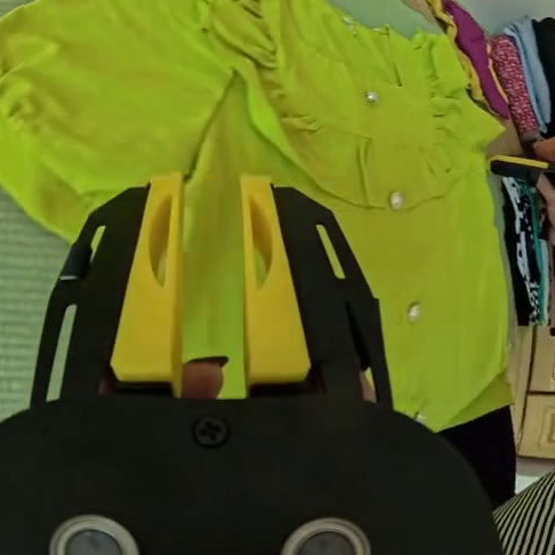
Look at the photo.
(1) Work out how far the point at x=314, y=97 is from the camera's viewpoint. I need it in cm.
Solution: The depth is 35.0 centimeters.
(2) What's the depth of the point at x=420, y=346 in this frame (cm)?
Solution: Around 46.1 centimeters.
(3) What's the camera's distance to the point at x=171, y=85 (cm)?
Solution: That's 24.9 centimeters.
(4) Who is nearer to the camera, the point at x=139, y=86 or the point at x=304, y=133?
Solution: The point at x=139, y=86 is closest.
